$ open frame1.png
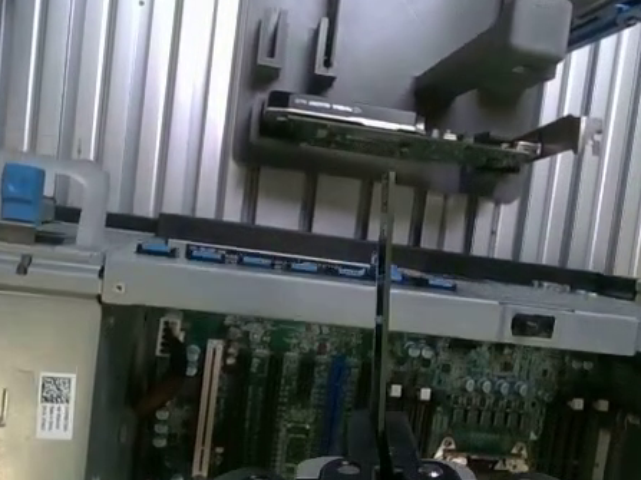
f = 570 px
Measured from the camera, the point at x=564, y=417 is 405 mm away.
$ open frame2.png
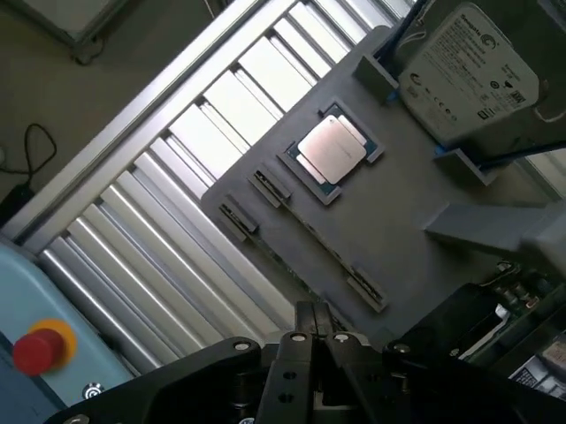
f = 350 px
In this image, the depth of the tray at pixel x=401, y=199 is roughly 279 mm.
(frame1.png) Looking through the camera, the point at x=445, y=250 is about 407 mm away.
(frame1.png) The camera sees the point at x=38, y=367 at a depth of 208 mm.
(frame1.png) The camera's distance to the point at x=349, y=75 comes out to 382 mm.
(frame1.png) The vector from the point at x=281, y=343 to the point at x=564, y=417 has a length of 217 mm.
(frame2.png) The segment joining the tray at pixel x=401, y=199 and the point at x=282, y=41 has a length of 162 mm.
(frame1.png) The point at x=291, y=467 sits 377 mm from the camera.
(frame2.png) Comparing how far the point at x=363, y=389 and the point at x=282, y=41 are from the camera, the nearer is the point at x=363, y=389.
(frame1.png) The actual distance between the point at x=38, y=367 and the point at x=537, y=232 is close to 346 mm.
